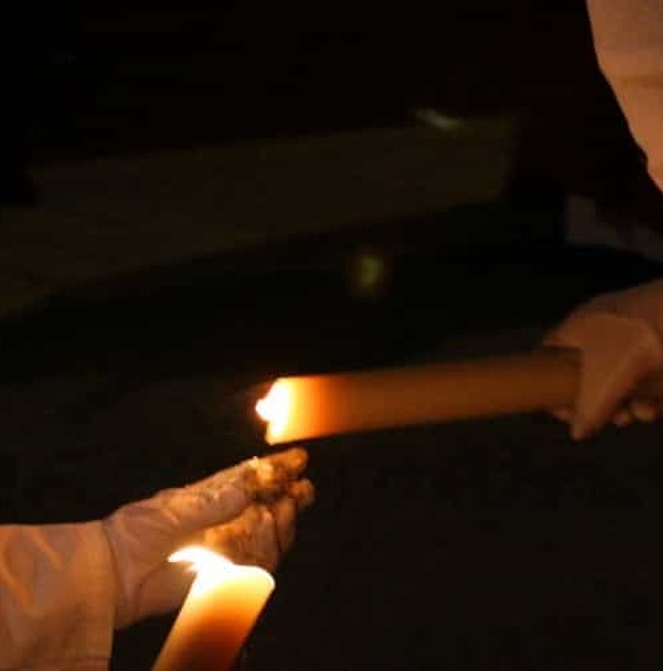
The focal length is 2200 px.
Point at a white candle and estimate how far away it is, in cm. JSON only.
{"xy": [418, 394], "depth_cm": 185.3}
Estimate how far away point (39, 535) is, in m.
1.725
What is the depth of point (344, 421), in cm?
179.2
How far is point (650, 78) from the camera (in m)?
1.622
